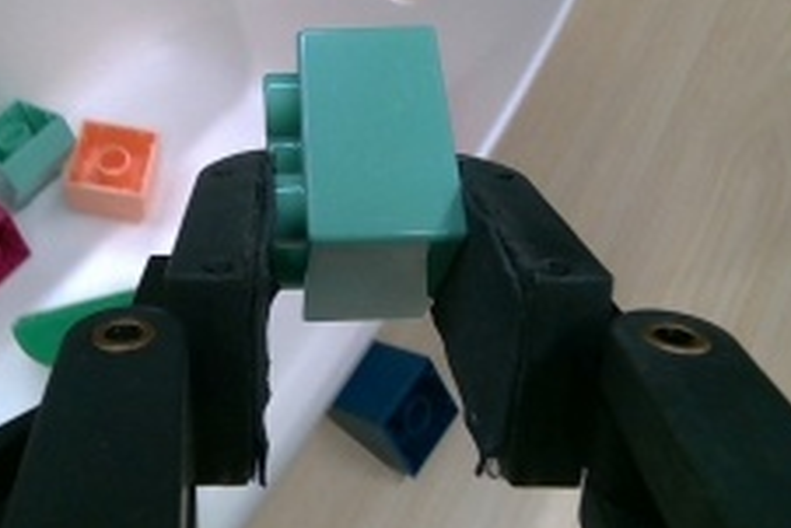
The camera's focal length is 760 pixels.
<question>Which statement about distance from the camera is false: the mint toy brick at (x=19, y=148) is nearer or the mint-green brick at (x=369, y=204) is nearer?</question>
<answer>The mint toy brick is nearer</answer>
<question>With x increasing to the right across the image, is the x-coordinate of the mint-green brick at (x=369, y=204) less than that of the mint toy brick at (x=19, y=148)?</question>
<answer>No</answer>
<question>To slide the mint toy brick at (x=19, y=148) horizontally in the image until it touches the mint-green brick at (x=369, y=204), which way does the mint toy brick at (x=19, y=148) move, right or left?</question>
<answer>Right</answer>
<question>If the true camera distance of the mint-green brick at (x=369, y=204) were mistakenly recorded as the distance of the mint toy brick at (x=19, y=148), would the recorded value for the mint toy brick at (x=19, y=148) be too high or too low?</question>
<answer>Too low</answer>
